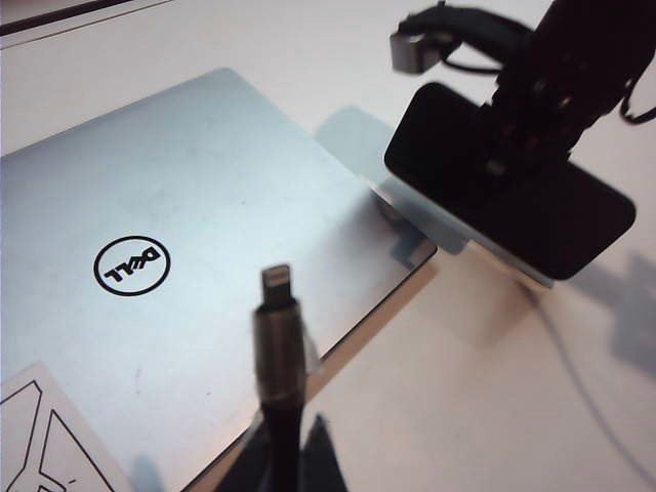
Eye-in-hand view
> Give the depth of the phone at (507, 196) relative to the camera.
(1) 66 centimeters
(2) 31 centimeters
2
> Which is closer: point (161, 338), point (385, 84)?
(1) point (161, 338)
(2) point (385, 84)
1
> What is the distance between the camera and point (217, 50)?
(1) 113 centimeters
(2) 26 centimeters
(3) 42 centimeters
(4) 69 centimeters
3
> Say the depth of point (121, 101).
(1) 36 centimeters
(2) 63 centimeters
1
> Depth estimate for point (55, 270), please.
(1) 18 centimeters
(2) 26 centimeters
2
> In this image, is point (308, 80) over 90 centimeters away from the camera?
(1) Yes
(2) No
2
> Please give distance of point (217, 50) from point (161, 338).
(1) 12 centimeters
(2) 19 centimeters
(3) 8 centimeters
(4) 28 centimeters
4
